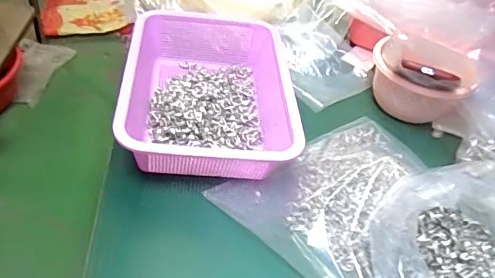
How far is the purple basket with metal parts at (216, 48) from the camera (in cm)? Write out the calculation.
Opposite edges: (111, 128), (303, 128)
Real size ~ 27.4 cm
Size in pixels = 303 - 111 = 192 px
Focal length ~ 450 px
Depth = focal length * real size / size in pixels = 450 * 27.4 / 192 = 64.2 cm
